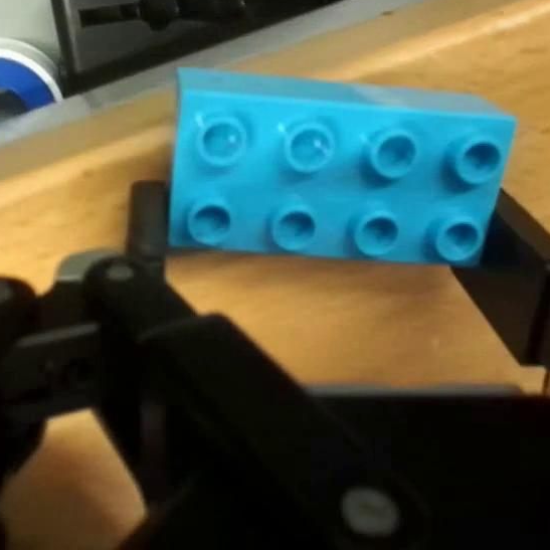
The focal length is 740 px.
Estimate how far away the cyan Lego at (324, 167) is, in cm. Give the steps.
Real size ≈ 6.2 cm
Endpoints: (173, 158), (501, 179)
Size in the image = sqrt((501 - 173)^2 + (179 - 158)^2) = 329 px
Depth = focal length * real size / size in the image = 740 * 6.2 / 329 = 13.9 cm
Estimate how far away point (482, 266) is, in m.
0.153
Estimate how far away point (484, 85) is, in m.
0.156
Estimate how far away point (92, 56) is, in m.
0.265
